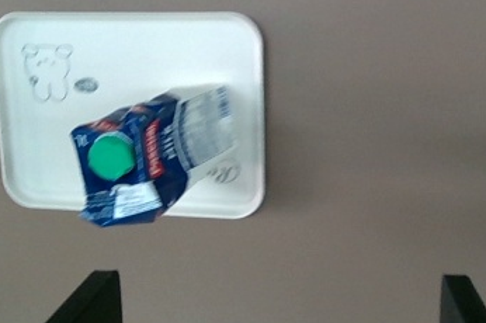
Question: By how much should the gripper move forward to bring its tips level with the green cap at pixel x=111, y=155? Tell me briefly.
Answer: The green cap at pixel x=111, y=155: 0.231 metres.

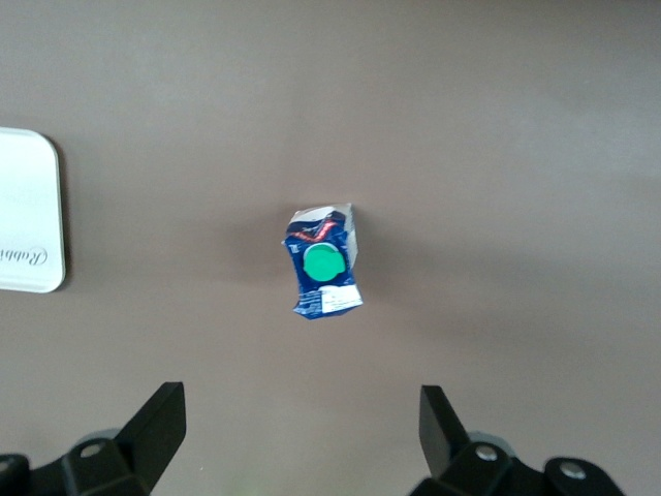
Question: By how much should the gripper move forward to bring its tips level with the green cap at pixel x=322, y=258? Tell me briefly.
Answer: The green cap at pixel x=322, y=258: 0.188 metres.

